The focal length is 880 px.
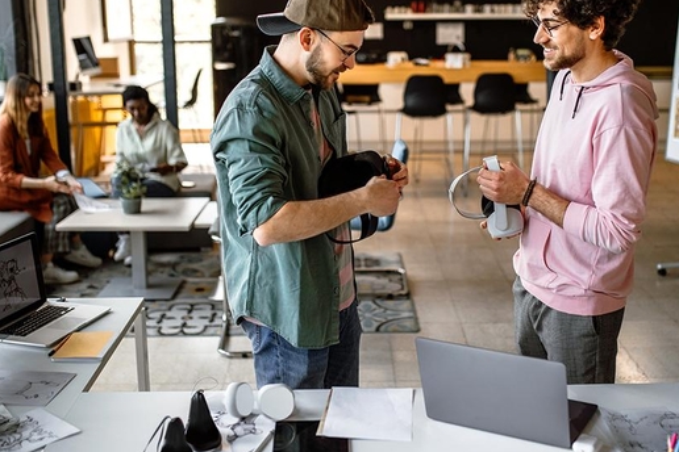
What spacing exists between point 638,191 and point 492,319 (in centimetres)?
297

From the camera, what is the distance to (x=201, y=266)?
6260 millimetres

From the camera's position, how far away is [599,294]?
240 centimetres

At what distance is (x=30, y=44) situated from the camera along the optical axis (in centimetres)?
790

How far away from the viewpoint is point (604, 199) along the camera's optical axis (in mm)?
2243

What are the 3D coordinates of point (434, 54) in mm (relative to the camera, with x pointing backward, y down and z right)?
(-12107, -2377, 1320)

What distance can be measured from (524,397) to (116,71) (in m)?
9.72

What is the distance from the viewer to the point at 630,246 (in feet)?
7.62

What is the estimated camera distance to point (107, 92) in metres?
8.49

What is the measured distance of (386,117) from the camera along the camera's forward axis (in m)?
11.1

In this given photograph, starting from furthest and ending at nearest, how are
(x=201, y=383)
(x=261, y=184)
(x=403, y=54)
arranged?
(x=403, y=54) → (x=201, y=383) → (x=261, y=184)

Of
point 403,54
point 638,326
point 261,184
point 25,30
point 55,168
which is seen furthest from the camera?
point 403,54

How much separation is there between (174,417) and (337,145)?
910 mm

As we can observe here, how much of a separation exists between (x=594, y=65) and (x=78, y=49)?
7.69m

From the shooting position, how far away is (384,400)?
2266mm

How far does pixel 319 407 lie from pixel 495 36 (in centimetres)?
1054

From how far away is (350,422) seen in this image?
215cm

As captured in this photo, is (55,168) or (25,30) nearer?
(55,168)

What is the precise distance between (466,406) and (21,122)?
177 inches

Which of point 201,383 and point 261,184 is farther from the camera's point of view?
point 201,383

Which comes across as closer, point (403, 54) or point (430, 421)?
point (430, 421)

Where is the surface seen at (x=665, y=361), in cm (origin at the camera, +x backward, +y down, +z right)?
(-454, 70, 168)

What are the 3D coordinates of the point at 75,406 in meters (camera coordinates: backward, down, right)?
(-2.28, 0.47, -0.69)
